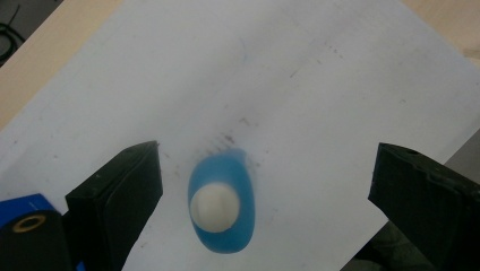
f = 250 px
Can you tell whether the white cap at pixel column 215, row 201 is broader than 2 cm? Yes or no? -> yes
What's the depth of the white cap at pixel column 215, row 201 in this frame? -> 15.9 cm
